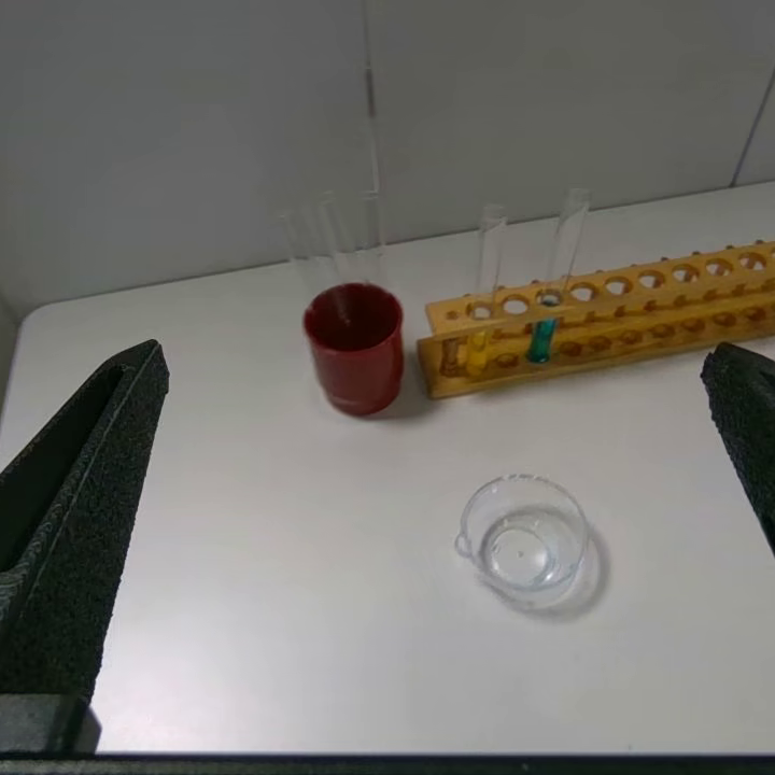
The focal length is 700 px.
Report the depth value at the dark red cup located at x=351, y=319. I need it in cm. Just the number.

59.9

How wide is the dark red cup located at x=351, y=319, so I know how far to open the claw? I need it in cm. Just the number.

7.2

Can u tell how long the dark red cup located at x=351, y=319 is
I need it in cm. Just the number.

11.2

